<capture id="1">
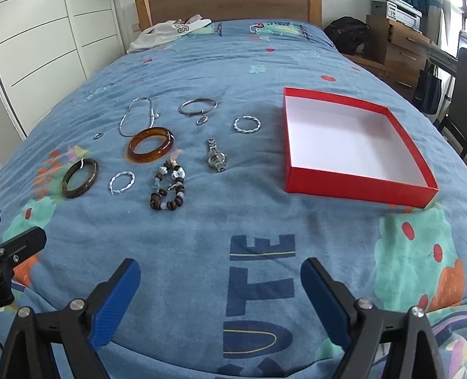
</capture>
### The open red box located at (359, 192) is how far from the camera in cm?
20 centimetres.

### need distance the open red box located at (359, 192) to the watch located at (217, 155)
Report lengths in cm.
18 centimetres.

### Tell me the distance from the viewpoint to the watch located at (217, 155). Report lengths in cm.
27 centimetres.

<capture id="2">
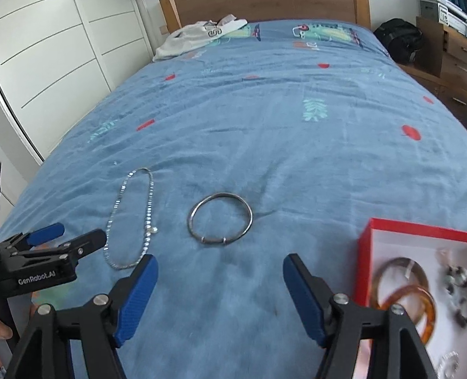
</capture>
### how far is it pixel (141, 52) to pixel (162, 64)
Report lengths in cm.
82 centimetres.

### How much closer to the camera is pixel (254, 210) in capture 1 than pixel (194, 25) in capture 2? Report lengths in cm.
84 centimetres.

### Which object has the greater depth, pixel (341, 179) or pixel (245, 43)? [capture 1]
Pixel (245, 43).

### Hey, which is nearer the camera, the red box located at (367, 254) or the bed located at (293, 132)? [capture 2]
The red box.

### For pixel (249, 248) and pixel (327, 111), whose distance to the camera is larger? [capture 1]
Pixel (327, 111).

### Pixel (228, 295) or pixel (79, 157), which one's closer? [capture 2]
Pixel (228, 295).

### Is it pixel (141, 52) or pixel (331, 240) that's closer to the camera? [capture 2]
Pixel (331, 240).

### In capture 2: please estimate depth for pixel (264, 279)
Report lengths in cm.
17 centimetres.

